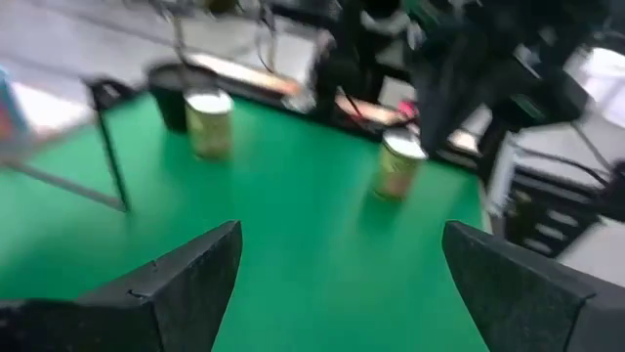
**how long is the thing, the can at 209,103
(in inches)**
4.3 inches.

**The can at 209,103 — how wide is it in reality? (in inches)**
2.5 inches.

